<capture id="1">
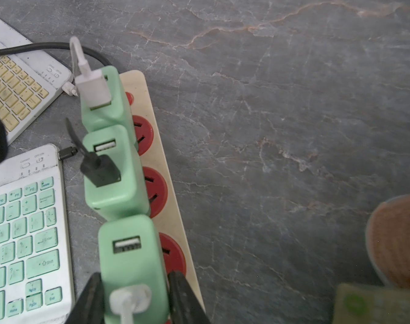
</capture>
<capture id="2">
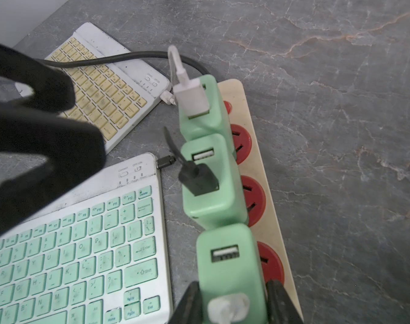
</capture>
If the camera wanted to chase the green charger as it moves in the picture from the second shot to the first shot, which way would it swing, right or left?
left
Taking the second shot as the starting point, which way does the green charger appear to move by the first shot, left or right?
left
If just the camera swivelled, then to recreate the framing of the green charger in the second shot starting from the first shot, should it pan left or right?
left
